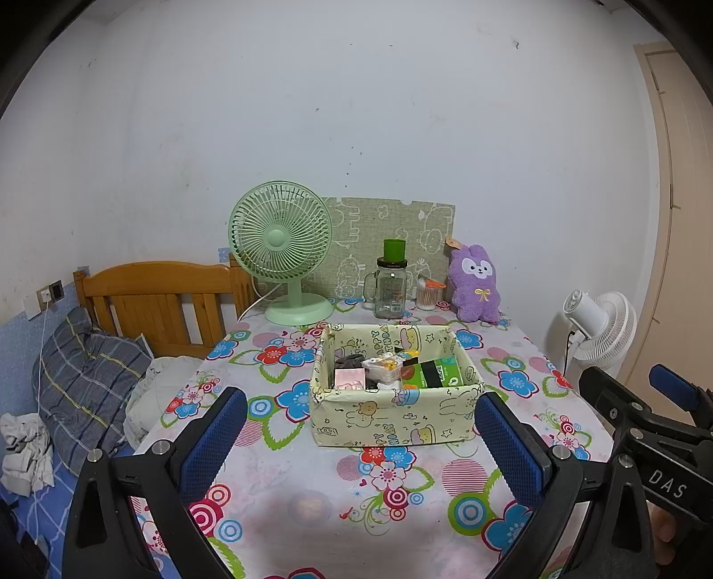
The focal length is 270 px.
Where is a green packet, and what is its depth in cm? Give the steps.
Location: (439, 373)
Endpoints: (401, 381), (459, 370)
Size in the image = √((459 - 401)² + (381 - 370)²) = 59 px
Physical size ≈ 7.2 cm
Depth = focal length × physical size / size in the image = 270 × 7.2 / 59 = 32.9 cm
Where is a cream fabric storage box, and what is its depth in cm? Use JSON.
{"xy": [434, 415], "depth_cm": 28.7}
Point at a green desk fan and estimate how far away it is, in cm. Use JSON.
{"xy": [280, 224], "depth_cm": 49.7}
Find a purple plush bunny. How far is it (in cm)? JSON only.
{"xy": [471, 272], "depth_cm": 66.3}
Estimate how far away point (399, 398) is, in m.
0.273
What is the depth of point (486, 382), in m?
0.432
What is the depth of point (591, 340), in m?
0.642
